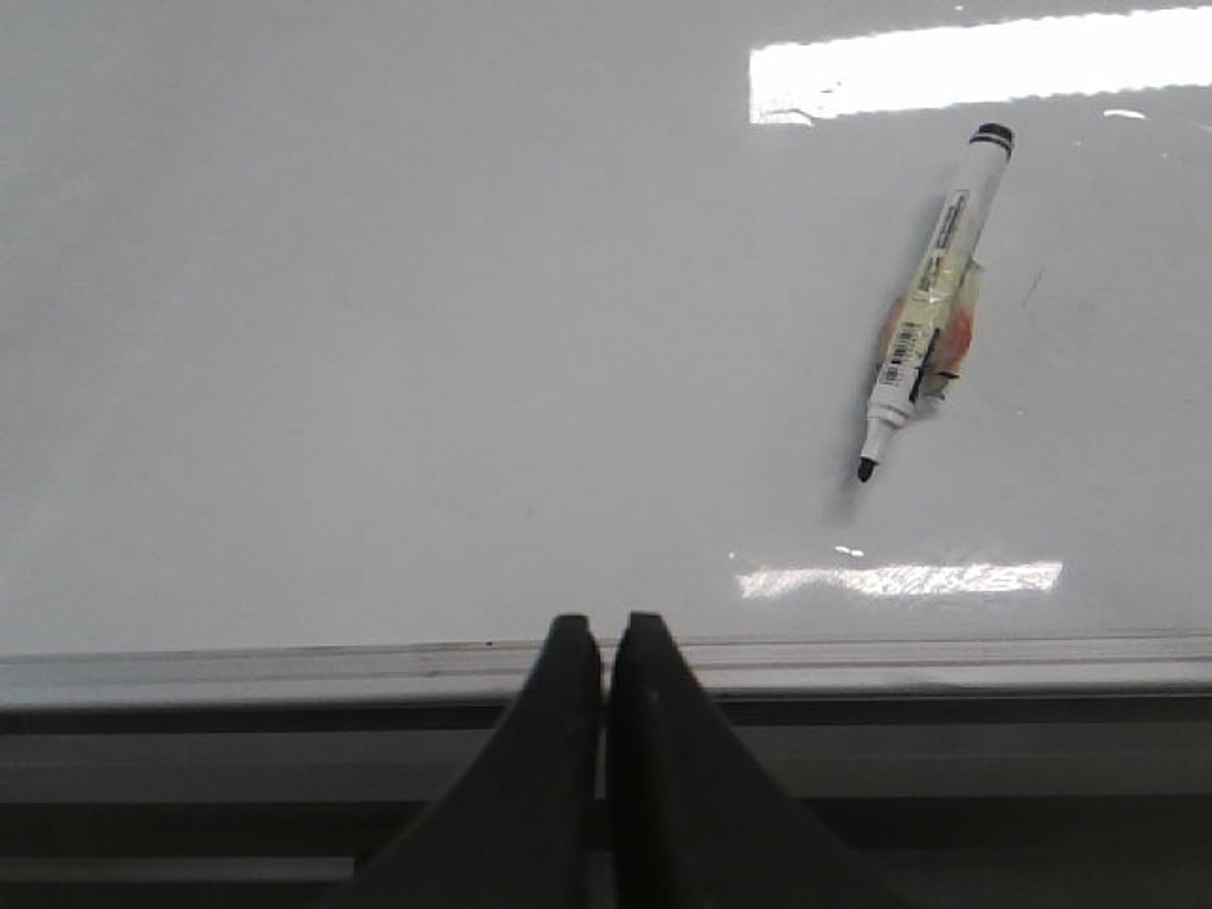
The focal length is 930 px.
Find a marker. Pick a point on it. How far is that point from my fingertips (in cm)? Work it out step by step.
Where the fingertips would meet: at (603, 682), depth ≈ 11.6 cm
Marker: at (932, 313), depth ≈ 32.5 cm
Ahead = object depth - fingertip depth = 32.5 - 11.6 = 20.9 cm
Right of the fingertips ≈ 11.3 cm
Down from the fingertips ≈ -6.9 cm
Distance = sqrt(ahead^2 + right^2 + down^2) = sqrt(20.9^2 + 11.3^2 + (-6.9)^2) = 24.7 cm
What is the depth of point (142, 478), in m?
0.350
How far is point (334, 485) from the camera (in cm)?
34.5
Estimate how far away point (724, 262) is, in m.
0.358
